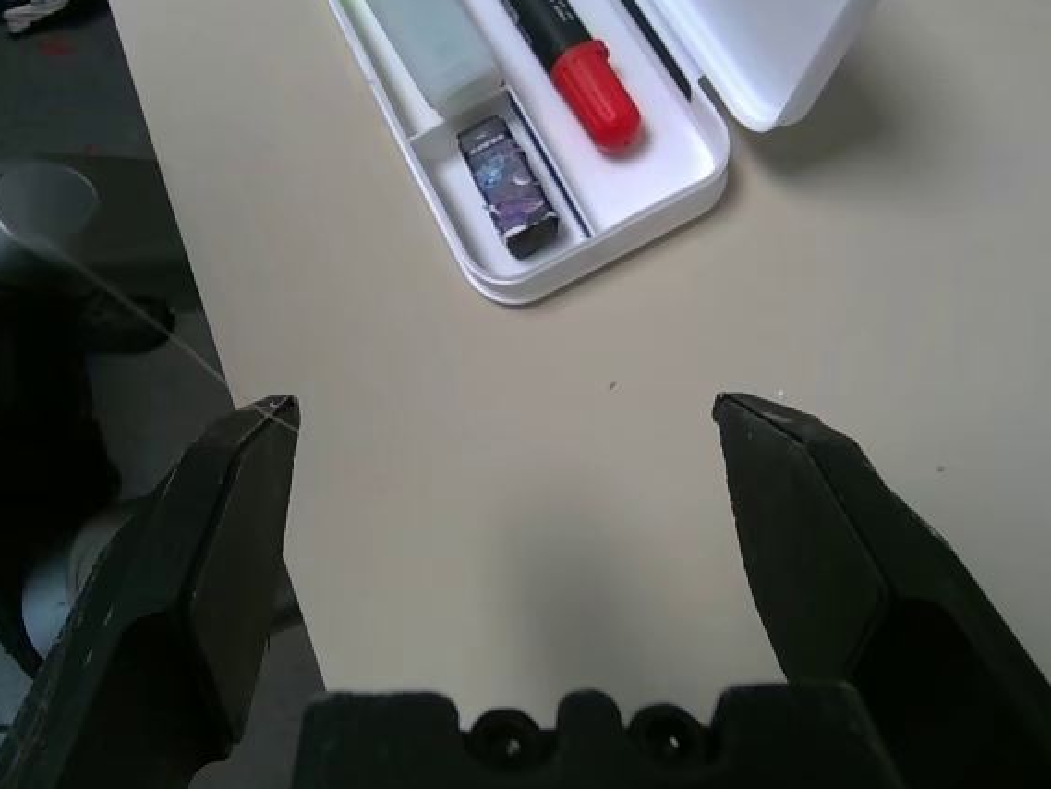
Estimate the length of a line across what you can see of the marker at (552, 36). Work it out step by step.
Real size: about 1.6 cm
Opposite edges: (533, 49), (578, 20)
Size in the image = sqrt((578 - 533)^2 + (49 - 20)^2) = 54 px
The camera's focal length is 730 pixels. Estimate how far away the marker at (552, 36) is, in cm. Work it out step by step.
Depth = focal length * real size / size in the image = 730 * 1.6 / 54 = 21.6 cm
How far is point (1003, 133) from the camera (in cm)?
20.4
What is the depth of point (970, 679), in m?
0.070
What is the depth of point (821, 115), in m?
0.220
